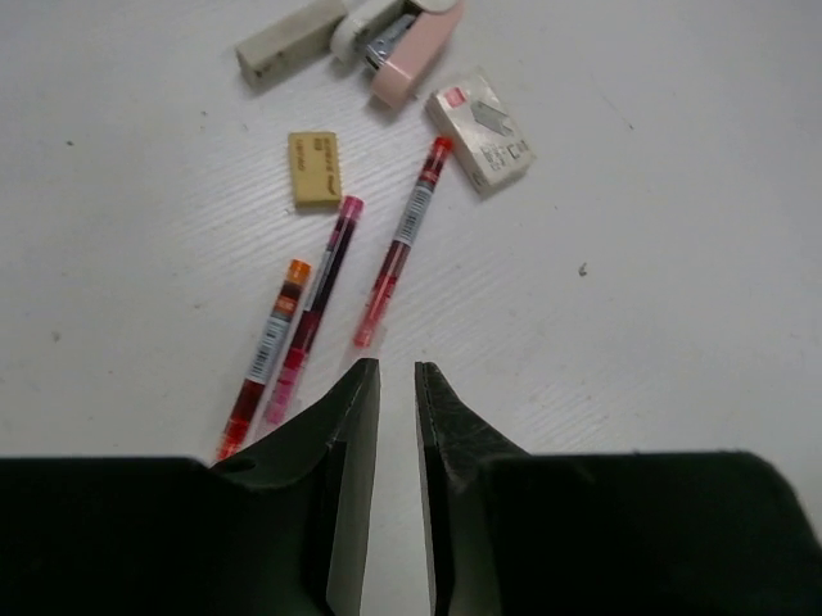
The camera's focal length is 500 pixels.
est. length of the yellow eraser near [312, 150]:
3.4 centimeters
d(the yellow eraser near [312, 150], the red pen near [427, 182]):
5.6 centimeters
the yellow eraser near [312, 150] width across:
2.1 centimeters
